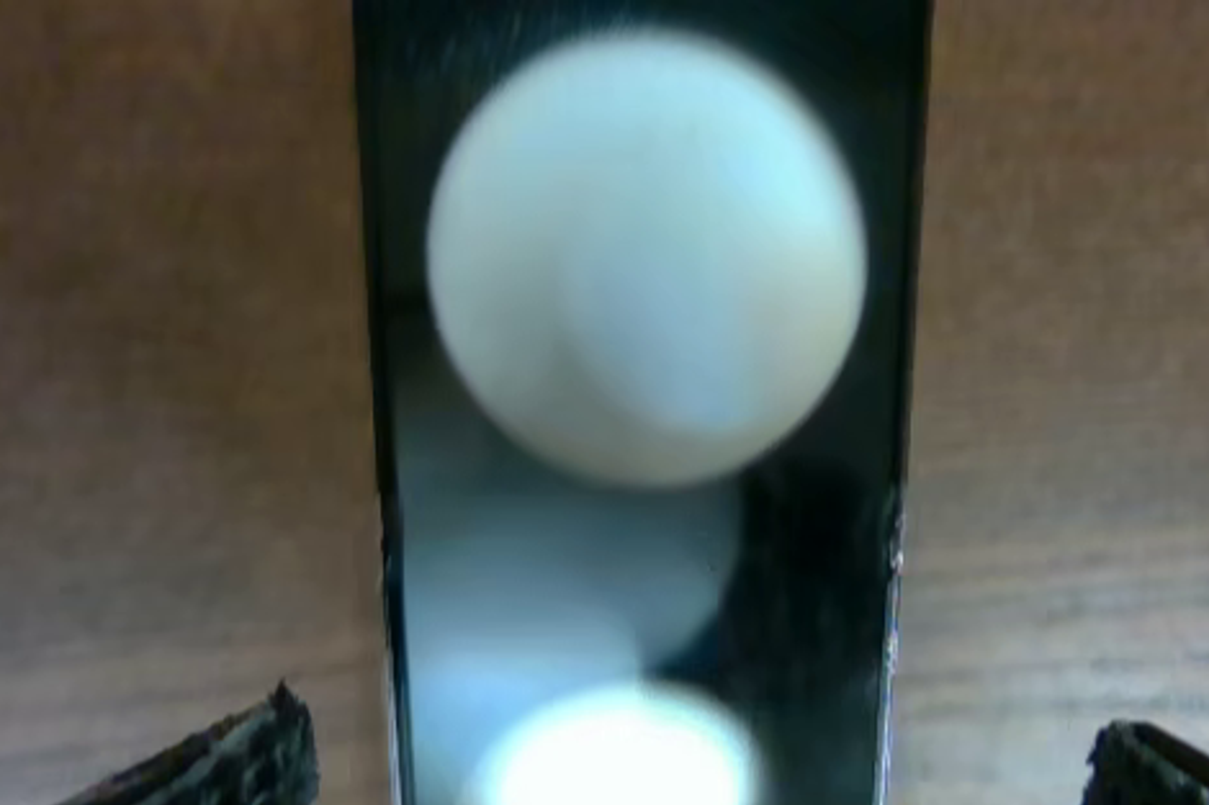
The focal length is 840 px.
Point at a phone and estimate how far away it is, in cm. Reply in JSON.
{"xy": [736, 567], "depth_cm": 12.3}
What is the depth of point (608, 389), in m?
0.12
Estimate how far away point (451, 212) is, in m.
0.11
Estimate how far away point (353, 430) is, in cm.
11.4
